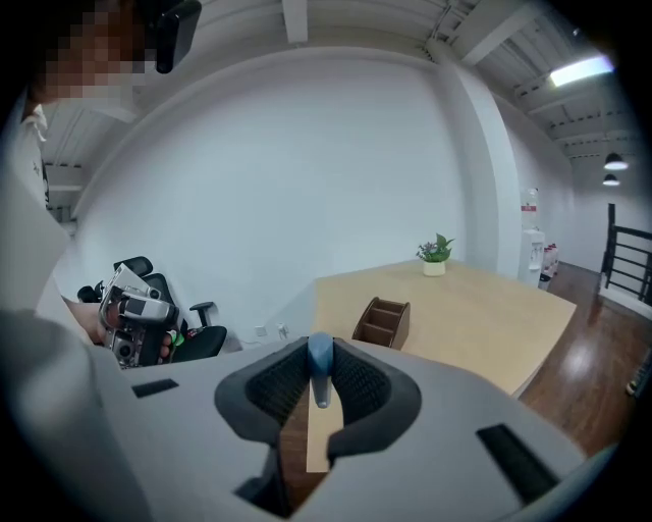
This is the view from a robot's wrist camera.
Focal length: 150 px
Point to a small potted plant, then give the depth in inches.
x=435, y=252, 27.7 inches
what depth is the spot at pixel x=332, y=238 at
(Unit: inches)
40.4
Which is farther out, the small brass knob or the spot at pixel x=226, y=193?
Not in this picture
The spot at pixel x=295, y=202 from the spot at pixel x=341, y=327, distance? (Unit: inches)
31.6
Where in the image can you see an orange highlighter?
Not found
